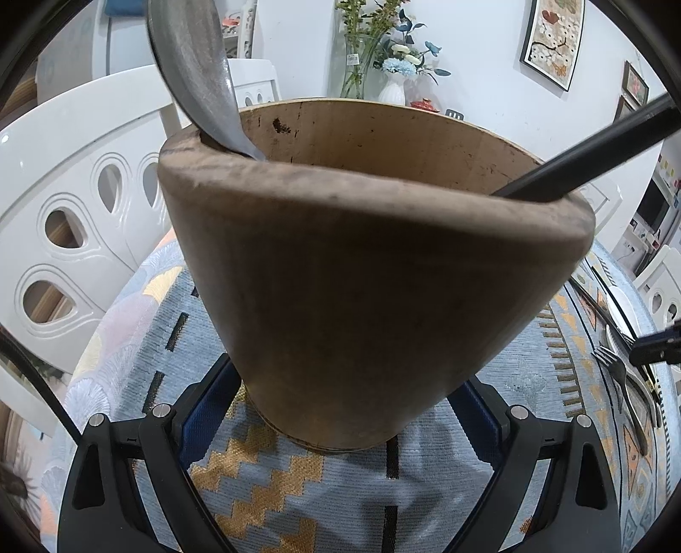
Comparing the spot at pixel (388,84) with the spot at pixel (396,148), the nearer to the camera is the spot at pixel (396,148).
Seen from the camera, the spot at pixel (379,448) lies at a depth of 4 in.
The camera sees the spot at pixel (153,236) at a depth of 9 in.
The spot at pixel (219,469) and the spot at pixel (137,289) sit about 6 in from each other.
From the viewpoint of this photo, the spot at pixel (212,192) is 1 in away.
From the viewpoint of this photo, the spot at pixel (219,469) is 4 in away.
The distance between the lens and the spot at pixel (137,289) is 6 in.
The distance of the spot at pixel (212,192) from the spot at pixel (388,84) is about 38 in.
